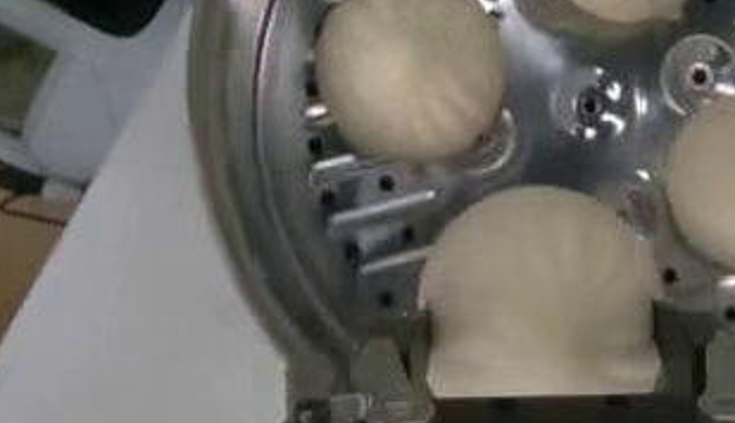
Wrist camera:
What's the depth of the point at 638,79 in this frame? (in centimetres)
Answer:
That's 32.9 centimetres.
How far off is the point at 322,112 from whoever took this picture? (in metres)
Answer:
About 0.341 metres from the camera.
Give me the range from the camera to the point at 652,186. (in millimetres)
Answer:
Maybe 324 millimetres.
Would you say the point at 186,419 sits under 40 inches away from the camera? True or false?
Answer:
true
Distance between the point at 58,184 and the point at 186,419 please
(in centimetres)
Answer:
They're about 64.8 centimetres apart.
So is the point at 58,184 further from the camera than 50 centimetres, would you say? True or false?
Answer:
true
